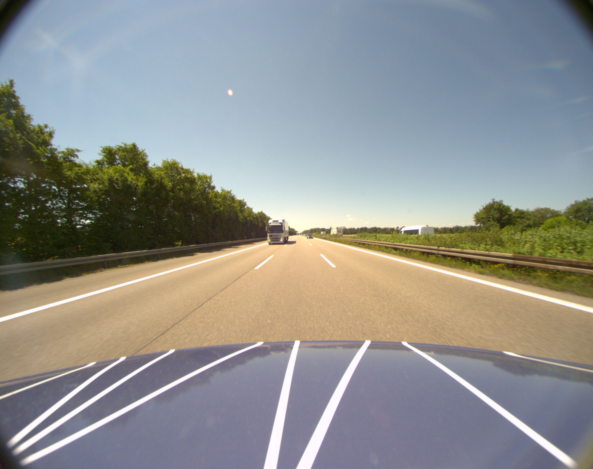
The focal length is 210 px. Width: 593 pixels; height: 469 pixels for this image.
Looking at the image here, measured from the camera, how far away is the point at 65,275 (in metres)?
10.3

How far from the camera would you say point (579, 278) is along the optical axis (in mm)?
4842

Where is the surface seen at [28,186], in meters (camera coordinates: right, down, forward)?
(-12.47, -2.32, 9.64)

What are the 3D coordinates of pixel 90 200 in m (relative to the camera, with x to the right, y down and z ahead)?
(-12.41, -2.19, 12.48)

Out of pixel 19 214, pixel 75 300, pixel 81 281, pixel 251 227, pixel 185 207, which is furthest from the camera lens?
pixel 251 227

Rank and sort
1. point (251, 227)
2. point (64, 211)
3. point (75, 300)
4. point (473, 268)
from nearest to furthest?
1. point (75, 300)
2. point (473, 268)
3. point (64, 211)
4. point (251, 227)

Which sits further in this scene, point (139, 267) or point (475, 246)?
point (139, 267)

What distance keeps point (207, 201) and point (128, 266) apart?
17349mm

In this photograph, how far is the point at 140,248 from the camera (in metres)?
16.3

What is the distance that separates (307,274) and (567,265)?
7406 mm

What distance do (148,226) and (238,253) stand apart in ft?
24.6

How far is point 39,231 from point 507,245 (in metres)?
21.0

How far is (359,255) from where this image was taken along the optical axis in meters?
14.8

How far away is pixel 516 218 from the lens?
49715mm

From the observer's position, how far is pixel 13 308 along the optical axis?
206 inches

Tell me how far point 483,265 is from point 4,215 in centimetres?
1988

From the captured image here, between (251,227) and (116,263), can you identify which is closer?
(116,263)

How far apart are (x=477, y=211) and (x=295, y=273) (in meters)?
63.1

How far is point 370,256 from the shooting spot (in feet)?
45.7

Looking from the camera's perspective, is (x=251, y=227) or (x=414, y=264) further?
(x=251, y=227)

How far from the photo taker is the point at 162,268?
11.3m

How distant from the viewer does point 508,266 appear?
21.3ft

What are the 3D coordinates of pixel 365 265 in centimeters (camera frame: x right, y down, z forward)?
(347, 144, 1058)
